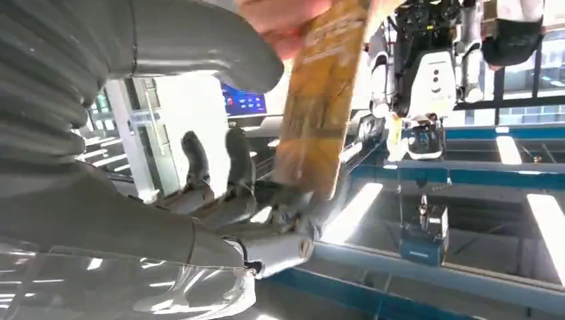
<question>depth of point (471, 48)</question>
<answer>roughly 1.67 meters</answer>
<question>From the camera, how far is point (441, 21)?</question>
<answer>roughly 1.59 meters</answer>
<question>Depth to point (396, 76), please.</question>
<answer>roughly 1.74 meters</answer>
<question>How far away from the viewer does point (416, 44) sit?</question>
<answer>roughly 1.66 meters</answer>
